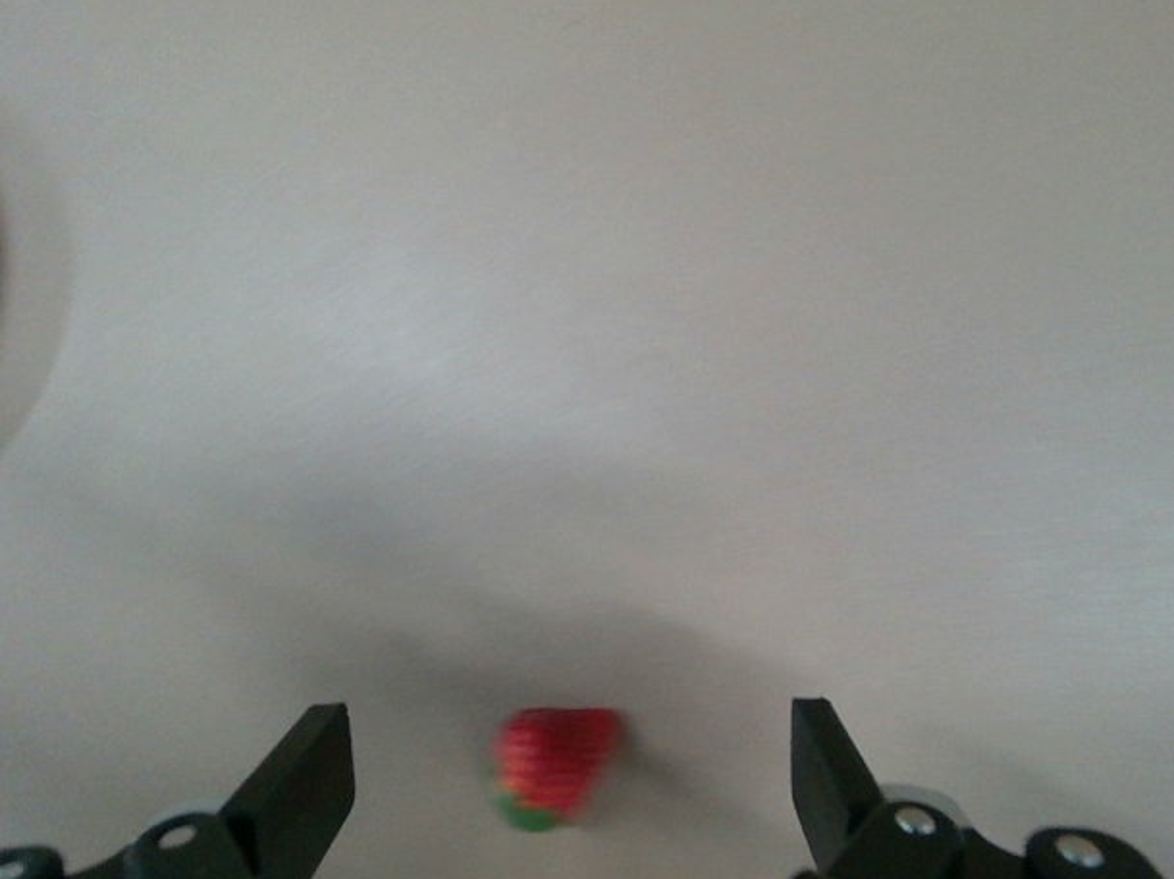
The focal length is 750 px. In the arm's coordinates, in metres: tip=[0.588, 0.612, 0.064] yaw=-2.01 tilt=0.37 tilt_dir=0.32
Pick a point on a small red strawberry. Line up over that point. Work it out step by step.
Small red strawberry: at (550, 752)
Spot straight below the gripper: (633, 674)
Gap right in the picture ≈ -0.019 m
Gap up in the picture ≈ -0.018 m
Picture right, in the arm's axes = (cos(yaw), sin(yaw)) = (cos(-2.01), sin(-2.01)) = (-0.425, -0.905)
Picture up, in the arm's axes = (-sin(yaw), cos(yaw)) = (0.905, -0.425)
Move = gap right × picture right + gap up × picture up = -0.019 × (-0.425, -0.905) + (-0.018) × (0.905, -0.425) = (-0.008, 0.025) m
Target = tip + move = (0.588, 0.612) + (-0.008, 0.025) = (0.580, 0.637) m
Distance to move = √((-0.008)² + 0.025²) = 0.026 m
Lined up before moving (within 0.02 m)? 0.026 ≥ 0.02, so no
